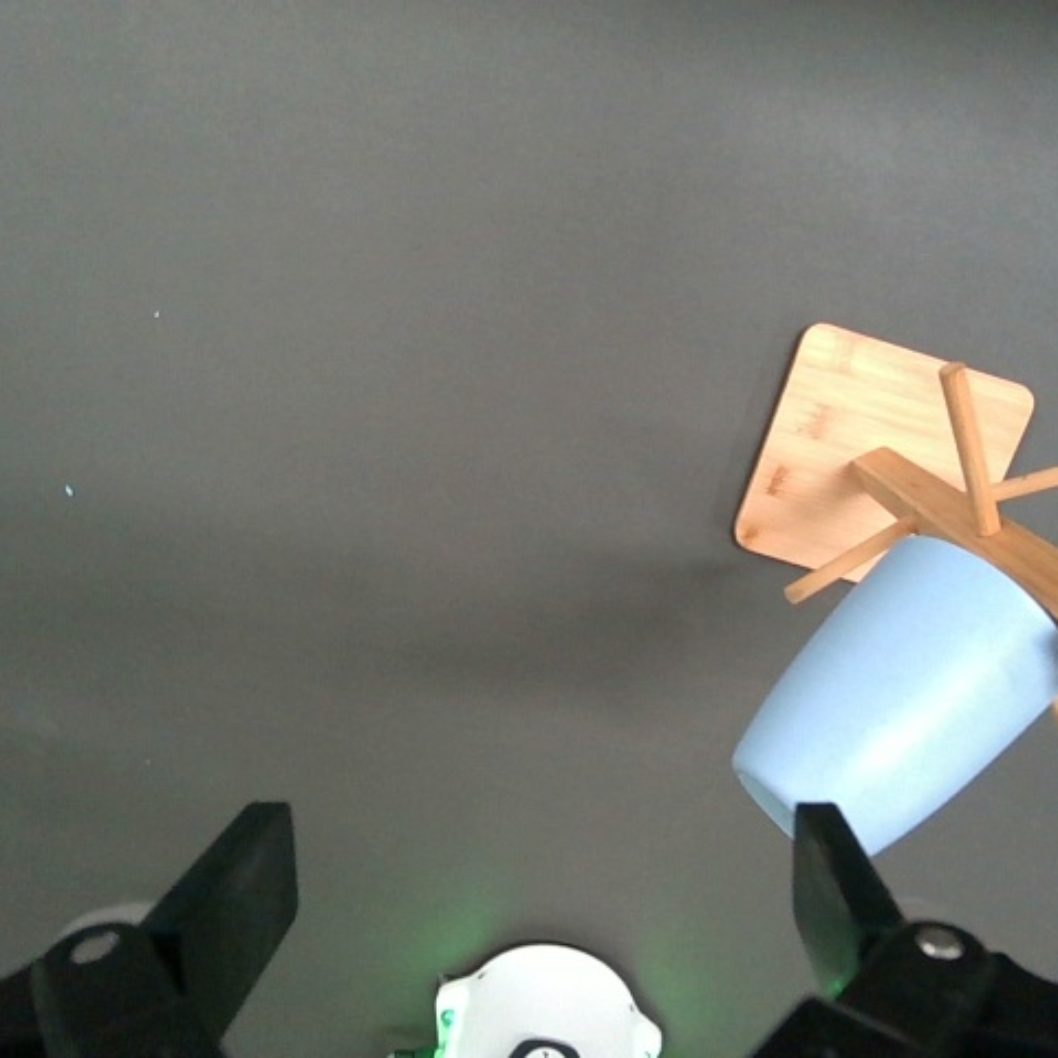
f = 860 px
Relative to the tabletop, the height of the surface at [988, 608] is 32 centimetres.
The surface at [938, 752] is 33 centimetres above the tabletop.
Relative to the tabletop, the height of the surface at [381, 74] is 0 centimetres.
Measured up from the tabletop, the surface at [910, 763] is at 34 centimetres.
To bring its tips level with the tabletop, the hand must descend 44 centimetres.
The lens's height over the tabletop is 59 centimetres.
